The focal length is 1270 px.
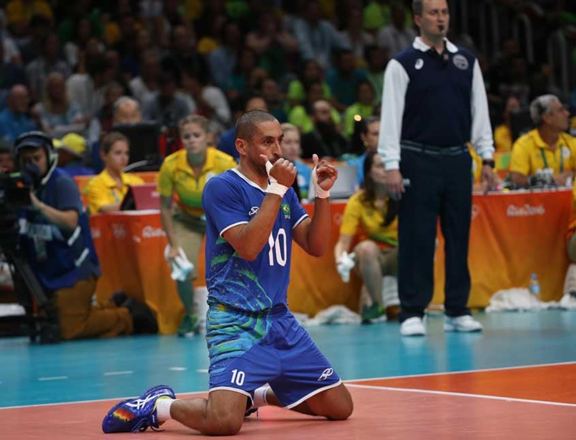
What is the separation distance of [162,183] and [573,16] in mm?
13048

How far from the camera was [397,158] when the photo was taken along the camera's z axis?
884 cm

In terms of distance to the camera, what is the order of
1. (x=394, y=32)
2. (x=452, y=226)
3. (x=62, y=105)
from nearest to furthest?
1. (x=452, y=226)
2. (x=62, y=105)
3. (x=394, y=32)

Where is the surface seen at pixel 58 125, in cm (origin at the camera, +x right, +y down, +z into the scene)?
(-284, -117, 1575)

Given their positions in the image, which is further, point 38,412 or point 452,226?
point 452,226

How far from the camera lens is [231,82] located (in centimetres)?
1758

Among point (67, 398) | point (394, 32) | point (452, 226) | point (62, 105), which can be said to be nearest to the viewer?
point (67, 398)

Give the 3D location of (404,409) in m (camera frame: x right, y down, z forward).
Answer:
(0.53, 0.87, 5.84)

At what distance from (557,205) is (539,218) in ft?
0.69

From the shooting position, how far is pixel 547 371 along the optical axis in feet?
23.0

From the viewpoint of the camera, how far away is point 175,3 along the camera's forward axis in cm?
1805

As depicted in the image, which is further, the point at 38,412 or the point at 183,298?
the point at 183,298

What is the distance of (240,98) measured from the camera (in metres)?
16.3

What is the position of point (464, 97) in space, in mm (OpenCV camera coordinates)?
(1275, -886, 9156)

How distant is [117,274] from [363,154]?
132 inches

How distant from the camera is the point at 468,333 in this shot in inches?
369

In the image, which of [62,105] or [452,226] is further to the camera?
[62,105]

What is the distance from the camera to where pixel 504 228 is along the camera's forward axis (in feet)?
37.8

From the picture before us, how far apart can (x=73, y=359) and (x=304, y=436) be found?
13.1ft

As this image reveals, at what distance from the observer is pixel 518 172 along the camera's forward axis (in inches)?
471

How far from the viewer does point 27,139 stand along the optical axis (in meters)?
10.2

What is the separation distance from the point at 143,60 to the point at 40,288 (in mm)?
6897

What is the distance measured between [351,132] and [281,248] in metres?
10.6
